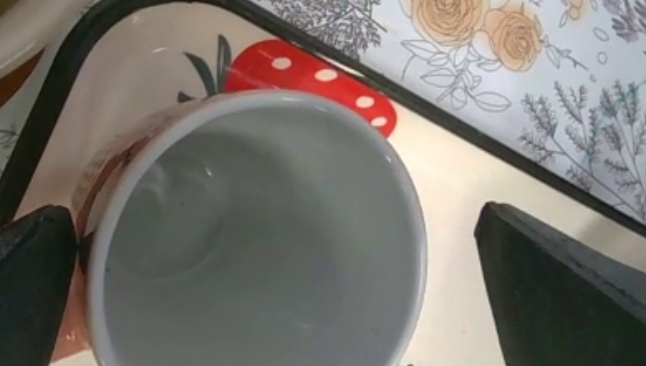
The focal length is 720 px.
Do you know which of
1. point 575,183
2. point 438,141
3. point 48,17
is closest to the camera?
point 48,17

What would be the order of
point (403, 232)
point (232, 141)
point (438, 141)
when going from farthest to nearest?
point (438, 141), point (232, 141), point (403, 232)

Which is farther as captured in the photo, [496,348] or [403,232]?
[496,348]

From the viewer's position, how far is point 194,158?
0.246m

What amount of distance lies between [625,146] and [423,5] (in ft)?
0.453

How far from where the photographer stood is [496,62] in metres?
0.321

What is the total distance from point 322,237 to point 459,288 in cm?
13.1

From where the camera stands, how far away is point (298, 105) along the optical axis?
15.7 centimetres

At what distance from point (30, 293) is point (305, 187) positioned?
93 mm

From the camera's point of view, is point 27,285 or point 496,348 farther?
point 496,348

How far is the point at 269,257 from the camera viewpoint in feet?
0.739

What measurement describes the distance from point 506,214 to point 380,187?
0.042 meters

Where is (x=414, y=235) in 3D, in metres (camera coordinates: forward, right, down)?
(0.174, 0.022, 0.012)

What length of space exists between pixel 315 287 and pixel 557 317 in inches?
3.93

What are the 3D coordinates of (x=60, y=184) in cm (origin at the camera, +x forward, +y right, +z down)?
(22.6, -8.4, 0.0)

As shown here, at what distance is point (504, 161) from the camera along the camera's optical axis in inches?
12.12

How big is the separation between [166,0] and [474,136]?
0.137m

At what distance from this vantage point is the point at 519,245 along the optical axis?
0.129 meters

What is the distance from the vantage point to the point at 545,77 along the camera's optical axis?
0.335m

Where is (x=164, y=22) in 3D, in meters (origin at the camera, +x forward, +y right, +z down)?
(0.236, -0.053, -0.054)

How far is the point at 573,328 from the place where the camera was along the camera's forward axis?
0.349 feet

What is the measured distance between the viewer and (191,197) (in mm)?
248

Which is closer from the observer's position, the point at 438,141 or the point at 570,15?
the point at 438,141
